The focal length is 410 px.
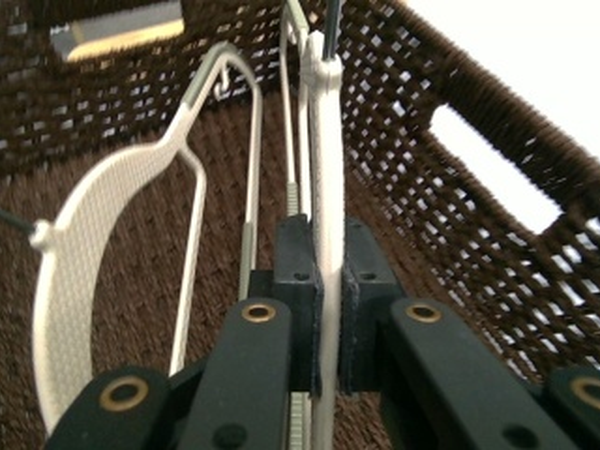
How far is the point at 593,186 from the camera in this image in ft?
0.524

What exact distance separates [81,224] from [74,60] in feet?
0.552

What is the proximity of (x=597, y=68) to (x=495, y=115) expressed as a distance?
0.313 metres

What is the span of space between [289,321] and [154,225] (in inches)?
8.24

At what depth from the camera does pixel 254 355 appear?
0.203ft

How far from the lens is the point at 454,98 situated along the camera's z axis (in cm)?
20.3

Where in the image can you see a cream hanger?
[327, 160]

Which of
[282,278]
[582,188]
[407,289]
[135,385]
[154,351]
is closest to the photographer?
[135,385]

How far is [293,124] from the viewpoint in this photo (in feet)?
1.025

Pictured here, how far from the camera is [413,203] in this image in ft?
0.843

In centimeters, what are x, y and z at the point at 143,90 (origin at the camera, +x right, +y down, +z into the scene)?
(-10.9, -9.3, 27.6)

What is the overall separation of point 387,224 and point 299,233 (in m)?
0.179

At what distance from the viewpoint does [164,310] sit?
0.231 meters

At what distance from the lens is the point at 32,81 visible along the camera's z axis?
0.234m

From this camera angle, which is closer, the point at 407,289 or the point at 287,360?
the point at 287,360

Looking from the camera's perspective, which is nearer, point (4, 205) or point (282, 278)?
point (282, 278)

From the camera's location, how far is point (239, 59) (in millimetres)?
294

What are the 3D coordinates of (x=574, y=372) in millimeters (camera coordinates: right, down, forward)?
(40, 22, 62)
